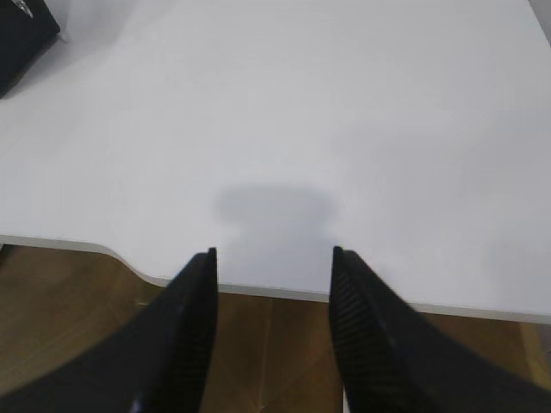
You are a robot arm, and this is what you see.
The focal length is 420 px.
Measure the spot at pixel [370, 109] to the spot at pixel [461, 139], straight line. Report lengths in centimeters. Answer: 9.5 cm.
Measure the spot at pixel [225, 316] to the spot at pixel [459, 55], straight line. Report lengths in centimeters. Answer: 93.8 cm.
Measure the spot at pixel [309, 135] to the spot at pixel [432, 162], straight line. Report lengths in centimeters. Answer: 12.1 cm.
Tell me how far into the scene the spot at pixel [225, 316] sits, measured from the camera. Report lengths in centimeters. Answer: 119.8 cm.
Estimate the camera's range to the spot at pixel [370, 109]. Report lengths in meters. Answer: 0.447 m.
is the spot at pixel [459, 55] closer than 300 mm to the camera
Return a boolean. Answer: False
